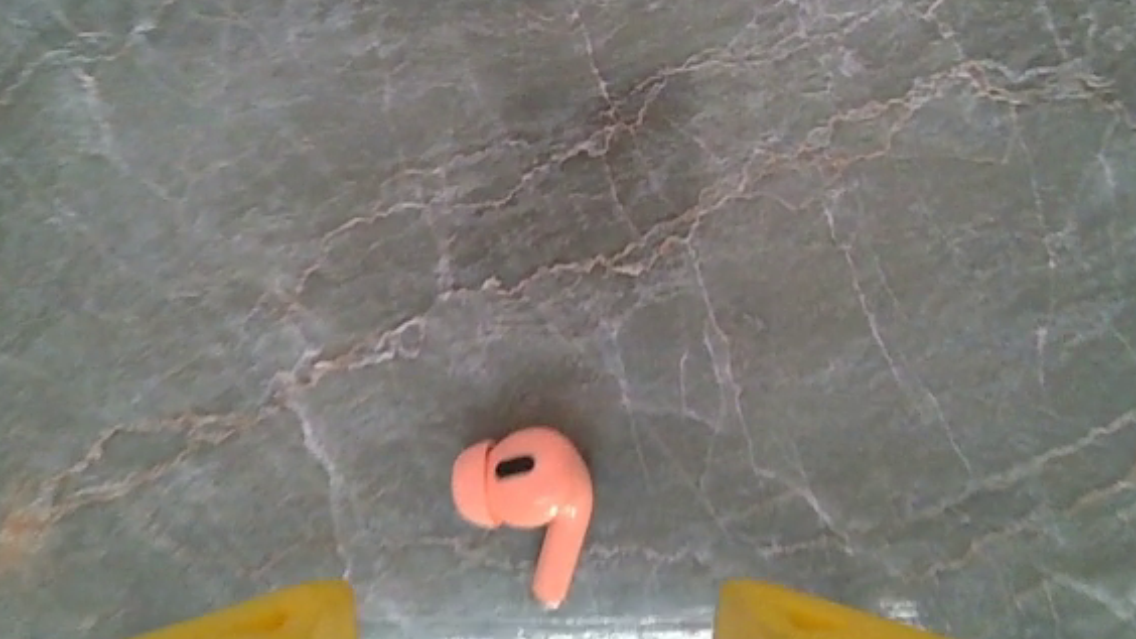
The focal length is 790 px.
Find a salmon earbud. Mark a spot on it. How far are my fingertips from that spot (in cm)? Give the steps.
Where the fingertips would meet: at (537, 616), depth ≈ 9.3 cm
Salmon earbud: at (528, 478), depth ≈ 12.1 cm
Forward = object depth - fingertip depth = 12.1 - 9.3 = 2.8 cm
Right of the fingertips ≈ -0.1 cm
Down from the fingertips ≈ -1.1 cm
Total distance = √(forward² + right² + down²) = √(2.8² + (-0.1)² + (-1.1)²) = 3.0 cm
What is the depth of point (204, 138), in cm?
12.5
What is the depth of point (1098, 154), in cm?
11.6
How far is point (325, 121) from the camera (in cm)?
12.3
